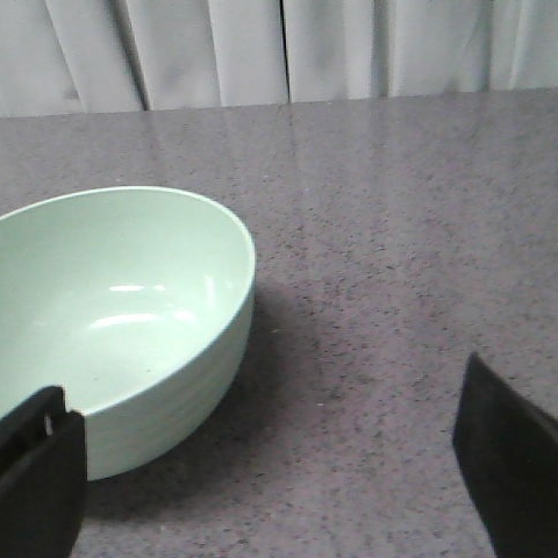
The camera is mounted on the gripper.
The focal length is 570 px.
What is the forward (approach-axis) distance from the jaw tips to the bowl near <109, 295>?
Answer:
27.4 centimeters
Do we move right or left to line up with the bowl near <109, 295>?
Answer:
left
